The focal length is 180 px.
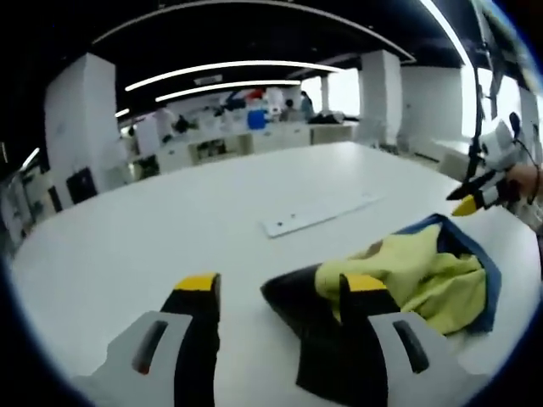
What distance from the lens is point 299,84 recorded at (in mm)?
5490

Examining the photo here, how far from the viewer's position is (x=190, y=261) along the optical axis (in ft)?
0.830

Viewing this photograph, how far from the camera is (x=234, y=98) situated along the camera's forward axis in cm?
509.6

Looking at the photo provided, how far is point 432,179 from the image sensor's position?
47.3 cm

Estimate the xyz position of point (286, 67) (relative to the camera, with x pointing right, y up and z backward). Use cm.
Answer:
(25.7, 427.3, -474.3)

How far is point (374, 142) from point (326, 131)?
98.9 cm

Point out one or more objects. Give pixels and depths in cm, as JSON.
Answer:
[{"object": "white table", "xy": [160, 229], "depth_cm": 33.4}, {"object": "crumpled garment", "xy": [416, 265], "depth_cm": 13.3}, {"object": "flat white strip", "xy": [316, 214], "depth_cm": 35.1}]

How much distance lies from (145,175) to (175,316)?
12.284ft

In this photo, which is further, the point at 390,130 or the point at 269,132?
the point at 390,130

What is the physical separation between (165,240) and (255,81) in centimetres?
639.8

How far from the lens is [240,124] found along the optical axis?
2073mm

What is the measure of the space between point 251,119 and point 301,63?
144.20 inches

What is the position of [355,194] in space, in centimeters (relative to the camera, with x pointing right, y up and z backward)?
(18.7, 1.0, -41.5)

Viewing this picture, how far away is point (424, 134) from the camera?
3.128 meters

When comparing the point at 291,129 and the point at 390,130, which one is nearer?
the point at 291,129

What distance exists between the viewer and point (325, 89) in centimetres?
510.5

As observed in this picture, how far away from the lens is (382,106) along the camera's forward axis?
3.229 meters

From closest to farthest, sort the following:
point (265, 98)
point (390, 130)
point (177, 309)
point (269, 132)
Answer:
point (177, 309) → point (269, 132) → point (390, 130) → point (265, 98)
